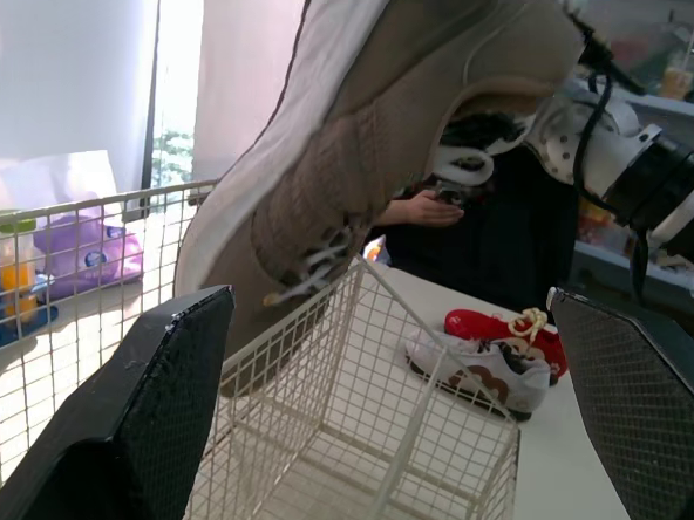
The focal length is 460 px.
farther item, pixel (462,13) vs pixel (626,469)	pixel (462,13)
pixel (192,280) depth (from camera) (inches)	9
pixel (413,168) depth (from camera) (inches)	8
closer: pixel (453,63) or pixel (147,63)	pixel (453,63)
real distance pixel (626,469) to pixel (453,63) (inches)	6
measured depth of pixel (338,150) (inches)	8
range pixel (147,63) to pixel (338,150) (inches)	38
